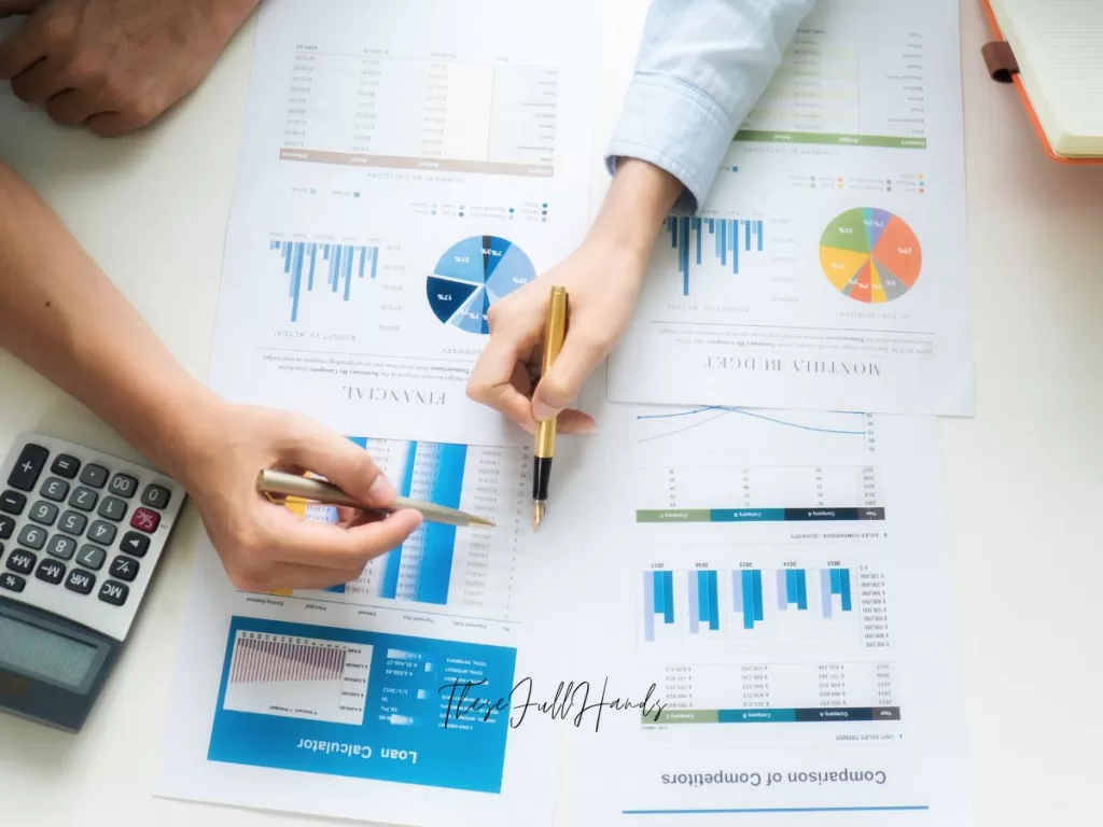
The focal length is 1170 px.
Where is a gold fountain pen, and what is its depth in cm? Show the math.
Position in the image: (548, 425)
Edges: (535, 530), (559, 286)
Span in the image = √((559 − 535)² + (530 − 286)²) = 245 px
Actual span ≈ 13.3 cm
Distance from the camera = focal length × actual span / span in the image = 1170 × 13.3 / 245 = 63.5 cm
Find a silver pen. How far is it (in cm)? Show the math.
Position in the image: (340, 498)
Edges: (257, 479), (493, 523)
Span in the image = √((493 − 257)² + (523 − 479)²) = 240 px
Actual span ≈ 12.5 cm
Distance from the camera = focal length × actual span / span in the image = 1170 × 12.5 / 240 = 60.9 cm
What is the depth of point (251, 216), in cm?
70.5
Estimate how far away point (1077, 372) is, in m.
0.68
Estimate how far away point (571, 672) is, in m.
0.64
